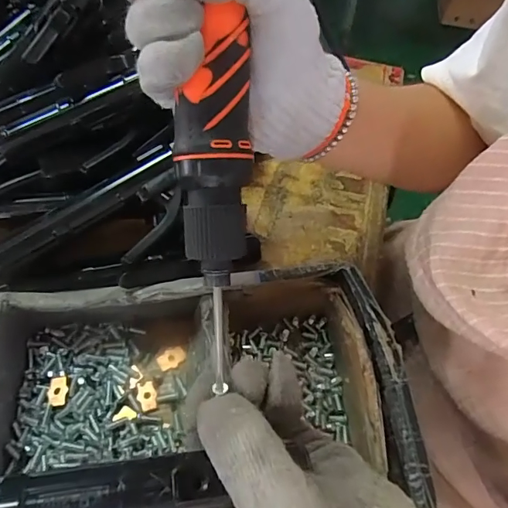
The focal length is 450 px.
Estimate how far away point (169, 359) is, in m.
0.329
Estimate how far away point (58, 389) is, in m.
0.303
